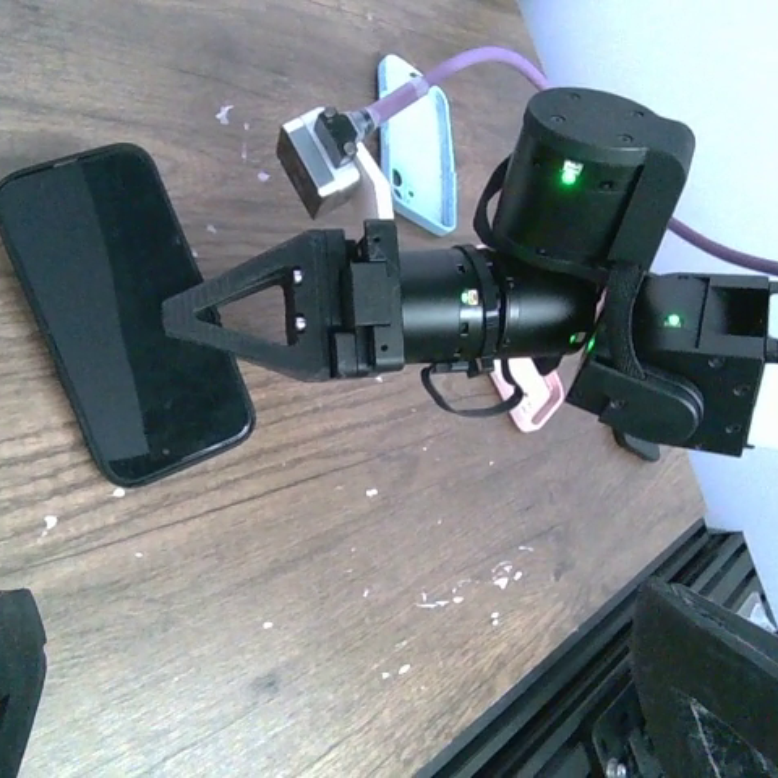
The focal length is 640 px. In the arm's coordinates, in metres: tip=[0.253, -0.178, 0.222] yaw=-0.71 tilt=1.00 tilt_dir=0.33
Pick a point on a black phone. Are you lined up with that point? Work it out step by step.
Black phone: at (89, 230)
Where the gripper would land if it went straight down: (8, 641)
Offset right in the picture ≈ -0.001 m
Offset up in the picture ≈ 0.177 m
Picture right, in the arm's axes = (cos(yaw), sin(yaw)) = (cos(-0.71), sin(-0.71)) = (0.758, -0.652)
Picture up, in the arm's axes = (-sin(yaw), cos(yaw)) = (0.652, 0.758)
Move = offset right × picture right + offset up × picture up = -0.001 × (0.758, -0.652) + 0.177 × (0.652, 0.758) = (0.115, 0.135) m
Goal = tip + move = (0.253, -0.178) + (0.115, 0.135) = (0.368, -0.043) m
Length of the move = √(0.115² + 0.135²) = 0.177 m
Lined up (within 0.02 m)? 0.177 ≥ 0.02, so no
